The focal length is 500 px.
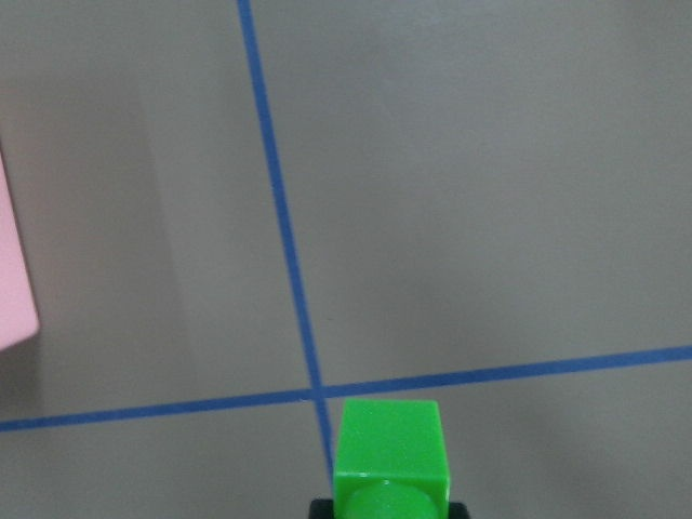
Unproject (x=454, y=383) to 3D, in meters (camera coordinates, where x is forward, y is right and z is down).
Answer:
(0.374, 0.080, 0.094)

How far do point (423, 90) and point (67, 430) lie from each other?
0.416m

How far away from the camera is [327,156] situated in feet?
1.225

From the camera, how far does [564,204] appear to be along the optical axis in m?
0.346

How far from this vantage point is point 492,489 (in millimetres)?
379

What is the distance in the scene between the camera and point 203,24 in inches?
14.94

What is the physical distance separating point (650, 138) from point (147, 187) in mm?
370

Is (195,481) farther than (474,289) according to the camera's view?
Yes

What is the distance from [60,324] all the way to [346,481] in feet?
1.272

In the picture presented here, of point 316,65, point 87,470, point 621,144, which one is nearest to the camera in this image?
point 621,144

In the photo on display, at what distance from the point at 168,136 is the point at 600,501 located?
0.428 meters

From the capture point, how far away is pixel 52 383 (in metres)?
0.440

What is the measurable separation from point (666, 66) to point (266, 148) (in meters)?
0.279

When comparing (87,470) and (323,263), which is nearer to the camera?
(323,263)

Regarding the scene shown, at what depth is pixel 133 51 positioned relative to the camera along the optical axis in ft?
1.288

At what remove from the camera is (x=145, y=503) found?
0.436 meters

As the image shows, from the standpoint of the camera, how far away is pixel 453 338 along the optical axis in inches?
14.60

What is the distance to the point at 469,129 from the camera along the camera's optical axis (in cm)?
35.2

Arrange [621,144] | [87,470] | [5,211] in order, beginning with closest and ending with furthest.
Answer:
[621,144] < [5,211] < [87,470]

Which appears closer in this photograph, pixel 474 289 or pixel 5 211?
pixel 474 289

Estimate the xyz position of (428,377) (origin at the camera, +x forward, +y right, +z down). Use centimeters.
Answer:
(37.8, 6.1, 9.1)

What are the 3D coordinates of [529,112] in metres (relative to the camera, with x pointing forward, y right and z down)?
(0.344, 0.125, -0.100)

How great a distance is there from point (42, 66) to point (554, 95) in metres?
0.399
